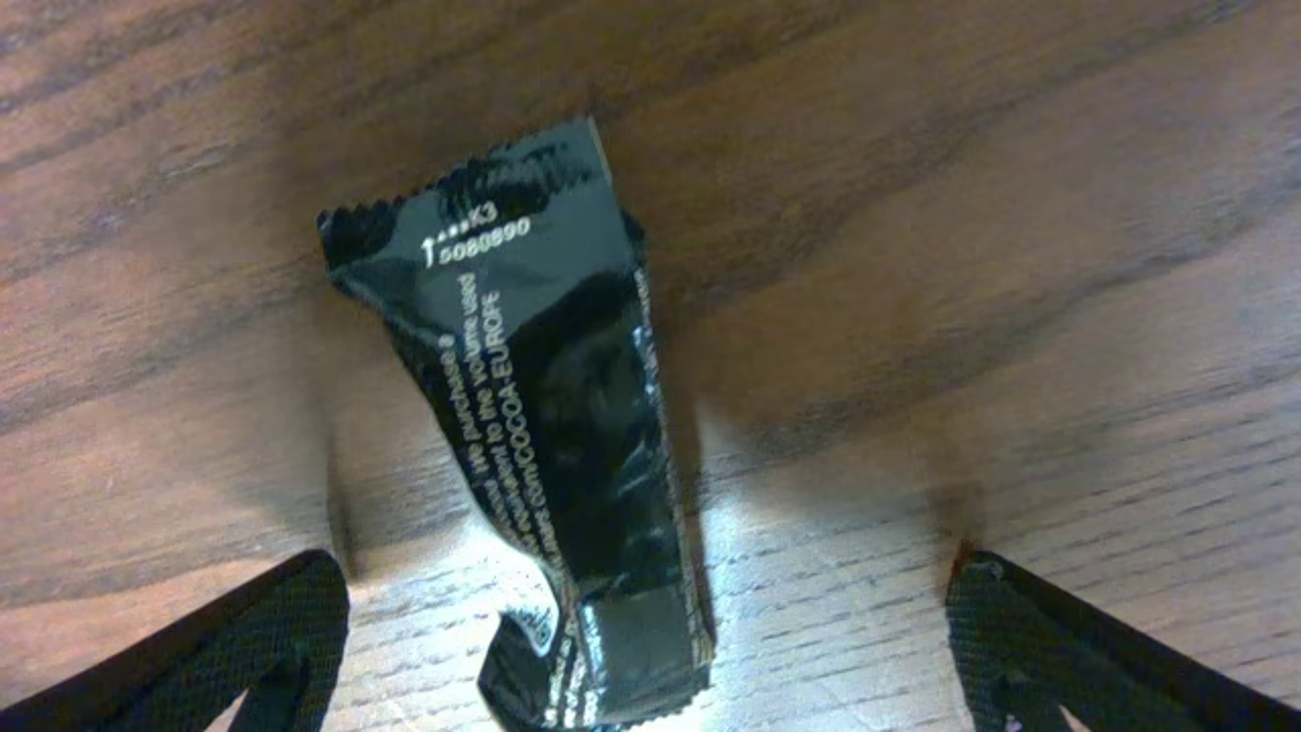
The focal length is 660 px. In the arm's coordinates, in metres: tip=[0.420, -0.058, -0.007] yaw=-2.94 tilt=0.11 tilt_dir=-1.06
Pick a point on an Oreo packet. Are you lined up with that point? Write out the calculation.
Oreo packet: at (494, 265)
Where the gripper would land: (643, 605)
Gap right in the image ≈ -0.014 m
Gap up in the image ≈ 0.051 m
Image right, in the arm's axes = (cos(yaw), sin(yaw)) = (cos(-2.94), sin(-2.94)) = (-0.980, -0.200)
Image up, in the arm's axes = (-sin(yaw), cos(yaw)) = (0.200, -0.980)
Move = gap right * image right + gap up * image up = -0.014 * (-0.980, -0.200) + 0.051 * (0.200, -0.980) = (0.024, -0.047) m
Target = tip + move = (0.420, -0.058) + (0.024, -0.047) = (0.444, -0.105) m
Length of the move = sqrt(0.024^2 + (-0.047)^2) = 0.053 m
Lined up (within 0.02 m)? 0.053 >= 0.02, so no
